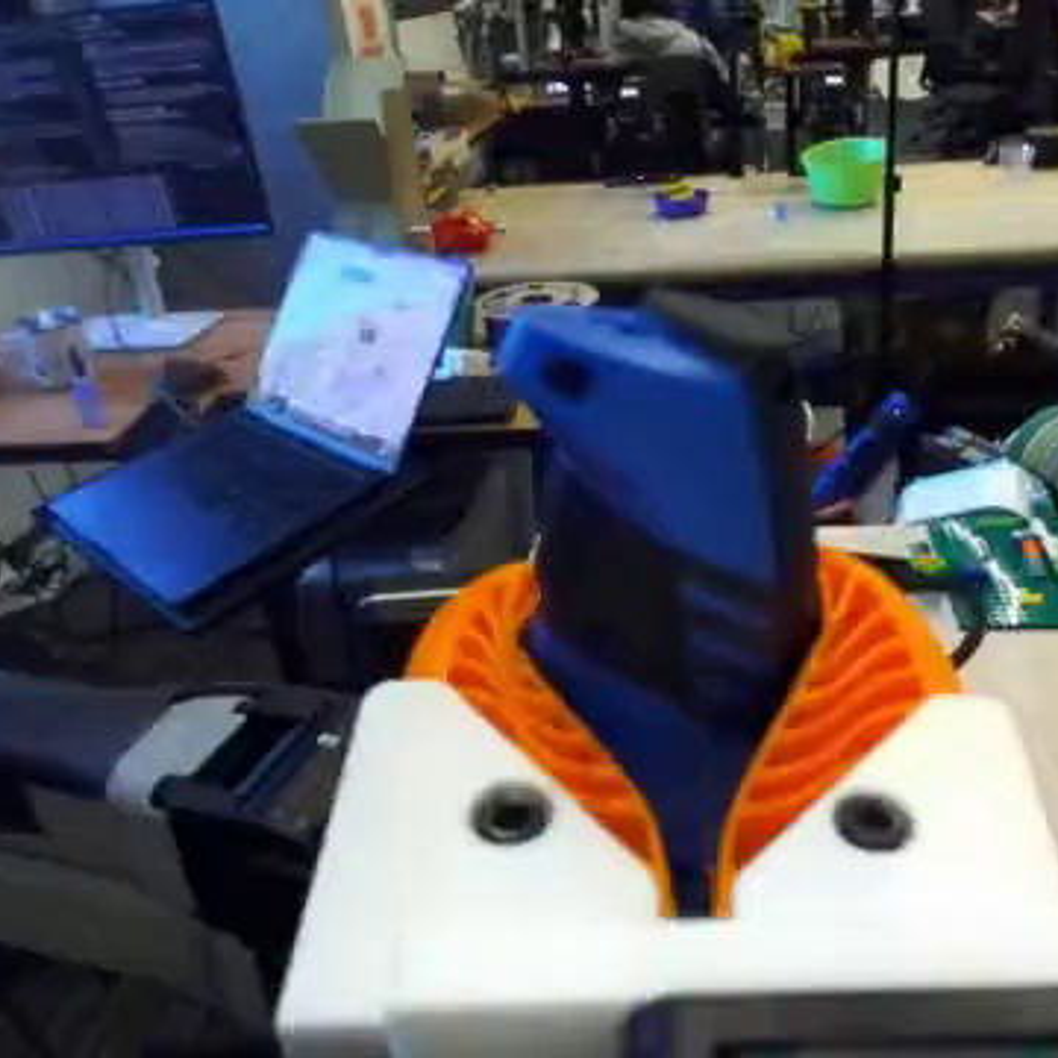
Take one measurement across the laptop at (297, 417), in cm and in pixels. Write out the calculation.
True size ~ 41.9 cm
Edges: (134, 587), (450, 259)
Apparent size = sqrt((450 - 134)**2 + (587 - 259)**2) = 455 px
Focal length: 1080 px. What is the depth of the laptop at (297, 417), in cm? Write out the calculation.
Distance = focal length * true size / apparent size = 1080 * 41.9 / 455 = 99.5 cm
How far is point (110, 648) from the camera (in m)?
2.404
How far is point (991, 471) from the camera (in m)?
1.003
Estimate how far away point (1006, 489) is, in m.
0.970
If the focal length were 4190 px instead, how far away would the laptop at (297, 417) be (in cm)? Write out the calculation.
Distance = focal length * true size / apparent size = 4190 * 41.9 / 455 = 385.8 cm
